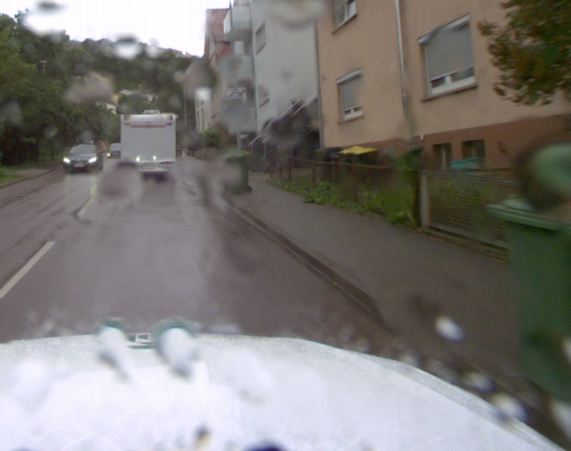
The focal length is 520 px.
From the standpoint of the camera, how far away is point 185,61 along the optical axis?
20.1m

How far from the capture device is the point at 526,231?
3.37 meters

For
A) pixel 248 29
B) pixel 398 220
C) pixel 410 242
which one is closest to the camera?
pixel 410 242

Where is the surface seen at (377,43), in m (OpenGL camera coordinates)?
(2.29, 4.68, -14.14)

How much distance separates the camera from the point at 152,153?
19.7 m

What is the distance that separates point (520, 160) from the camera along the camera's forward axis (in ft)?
32.4

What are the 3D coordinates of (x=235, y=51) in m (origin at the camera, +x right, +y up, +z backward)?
(-3.09, 10.85, -32.61)

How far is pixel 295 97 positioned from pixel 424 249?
722 inches

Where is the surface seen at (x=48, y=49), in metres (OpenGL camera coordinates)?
(-27.49, 20.11, -54.98)

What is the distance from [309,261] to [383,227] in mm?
1986

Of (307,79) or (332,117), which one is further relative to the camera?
(307,79)

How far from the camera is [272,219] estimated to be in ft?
31.8

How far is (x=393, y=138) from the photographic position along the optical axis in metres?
13.9

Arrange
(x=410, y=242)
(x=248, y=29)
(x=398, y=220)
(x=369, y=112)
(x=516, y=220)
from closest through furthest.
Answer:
(x=516, y=220), (x=410, y=242), (x=398, y=220), (x=369, y=112), (x=248, y=29)

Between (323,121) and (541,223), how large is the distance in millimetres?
15535

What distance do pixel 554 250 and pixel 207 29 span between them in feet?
146

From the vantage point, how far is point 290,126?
21.5 metres

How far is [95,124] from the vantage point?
51.4m

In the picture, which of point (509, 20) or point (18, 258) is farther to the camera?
point (18, 258)

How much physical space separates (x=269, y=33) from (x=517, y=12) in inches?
789

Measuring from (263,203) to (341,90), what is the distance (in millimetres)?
6752

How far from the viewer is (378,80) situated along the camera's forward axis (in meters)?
14.3

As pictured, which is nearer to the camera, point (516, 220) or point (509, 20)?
point (516, 220)
